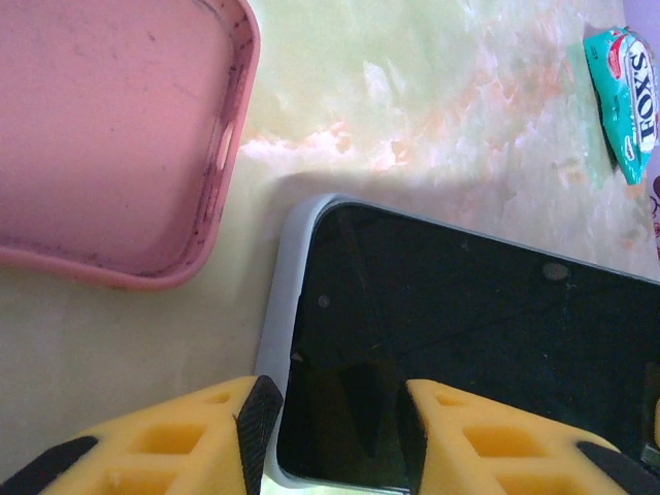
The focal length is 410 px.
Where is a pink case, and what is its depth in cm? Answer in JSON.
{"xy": [125, 93], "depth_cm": 8.4}
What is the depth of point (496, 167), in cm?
20.7
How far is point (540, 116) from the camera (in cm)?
25.8
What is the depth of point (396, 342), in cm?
10.9
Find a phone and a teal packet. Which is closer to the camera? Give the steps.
Phone: pixel (388, 298), depth ≈ 11.0 cm
Teal packet: pixel (620, 57), depth ≈ 34.3 cm
Compare the depths: 11.0 < 34.3
Closer: phone
